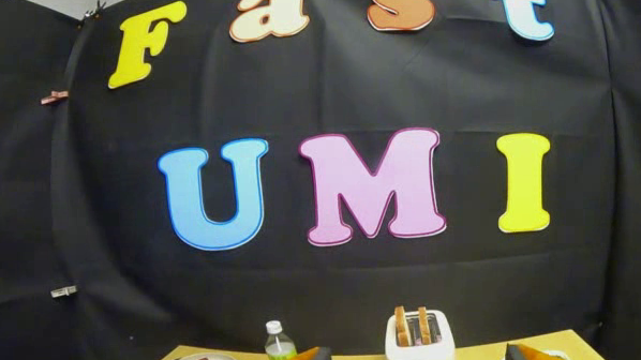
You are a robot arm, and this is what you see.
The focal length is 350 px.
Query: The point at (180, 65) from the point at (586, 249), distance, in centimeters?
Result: 136.5
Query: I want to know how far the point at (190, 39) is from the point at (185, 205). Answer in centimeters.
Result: 57.8
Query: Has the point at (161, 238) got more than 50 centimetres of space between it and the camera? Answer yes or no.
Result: Yes
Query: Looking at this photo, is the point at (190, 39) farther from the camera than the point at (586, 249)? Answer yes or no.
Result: Yes
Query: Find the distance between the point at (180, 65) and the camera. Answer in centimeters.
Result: 97.4
